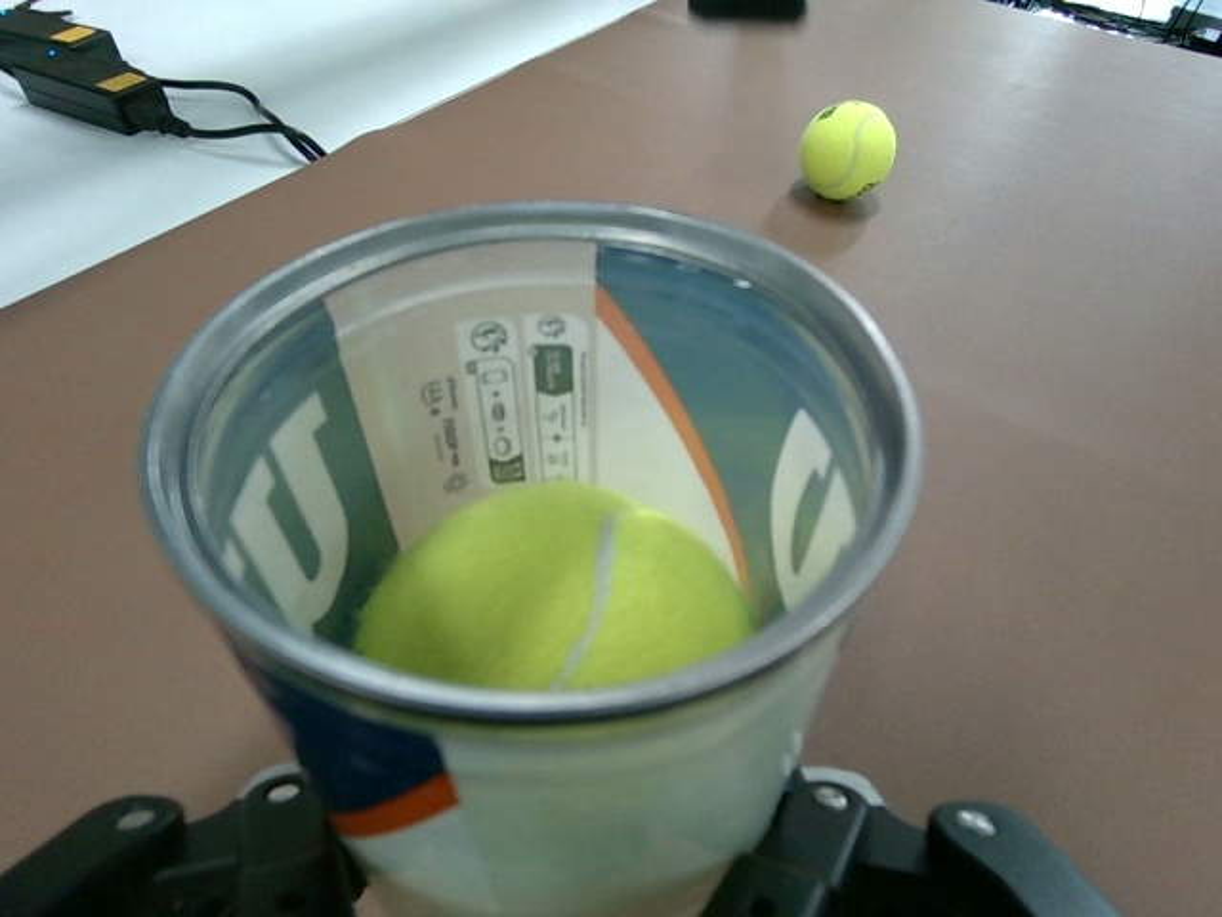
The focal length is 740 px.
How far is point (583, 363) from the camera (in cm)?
14.5
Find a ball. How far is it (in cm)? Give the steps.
Position in the image: (556, 591)
Edge pixels: (368, 596), (732, 577)
Apparent span = sqrt((732 - 368)^2 + (596 - 577)^2) = 364 px
True span: about 7.4 cm
Distance from the camera = focal length * true span / apparent span = 740 * 7.4 / 364 = 15.0 cm
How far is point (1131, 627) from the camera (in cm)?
31.4
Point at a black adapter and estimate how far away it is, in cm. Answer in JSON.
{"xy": [86, 65], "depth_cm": 58.3}
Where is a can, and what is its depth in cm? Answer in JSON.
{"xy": [573, 812], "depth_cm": 7.9}
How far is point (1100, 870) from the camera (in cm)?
24.8
